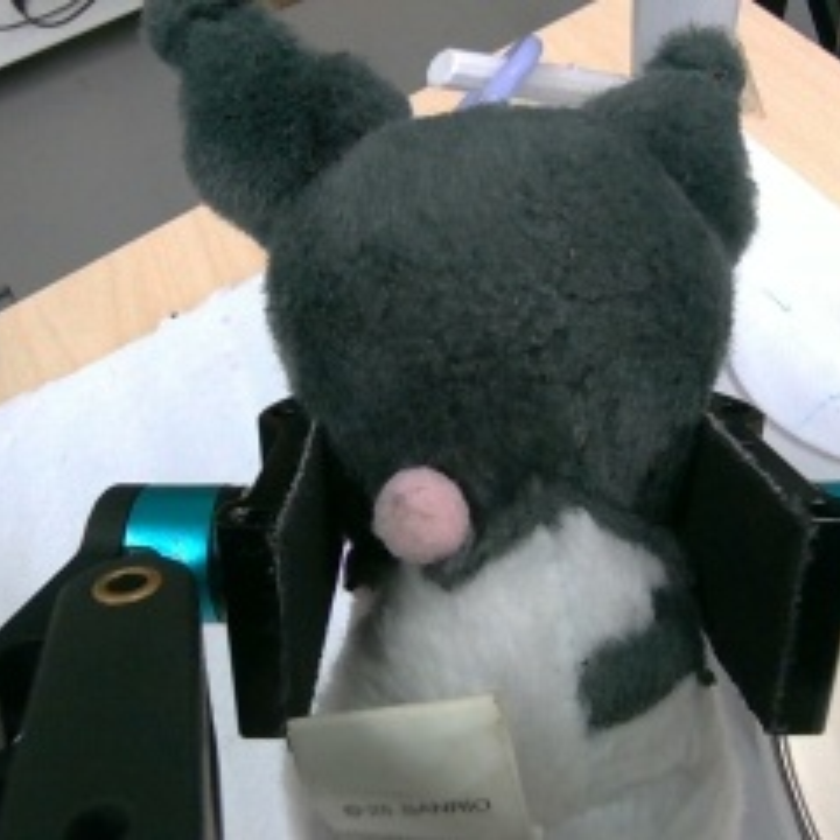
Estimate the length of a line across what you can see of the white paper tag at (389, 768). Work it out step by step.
Actual span ≈ 2.2 cm
Opposite edges: (299, 768), (516, 768)
Span in the image = 516 - 299 = 217 px
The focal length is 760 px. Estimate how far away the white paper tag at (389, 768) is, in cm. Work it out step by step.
Distance from the camera = focal length · actual span / span in the image = 760 · 2.2 / 217 = 7.7 cm
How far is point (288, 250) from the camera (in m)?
0.091
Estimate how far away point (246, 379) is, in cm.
31.6
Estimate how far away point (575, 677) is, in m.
0.081
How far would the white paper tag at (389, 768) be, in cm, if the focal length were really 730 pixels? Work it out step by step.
Distance from the camera = focal length · actual span / span in the image = 730 · 2.2 / 217 = 7.4 cm
